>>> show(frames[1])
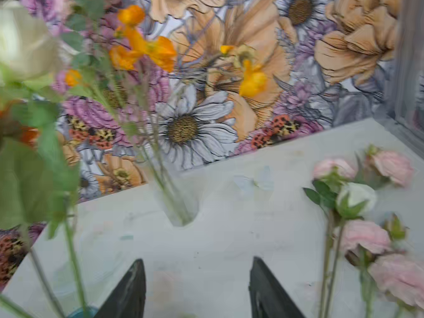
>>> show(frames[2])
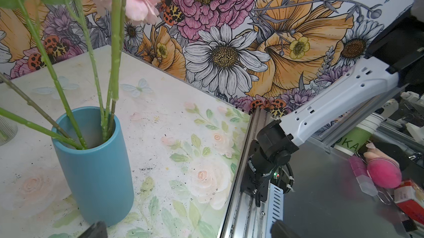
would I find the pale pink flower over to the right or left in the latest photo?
Left.

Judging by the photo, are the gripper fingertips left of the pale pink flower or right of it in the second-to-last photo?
Left.

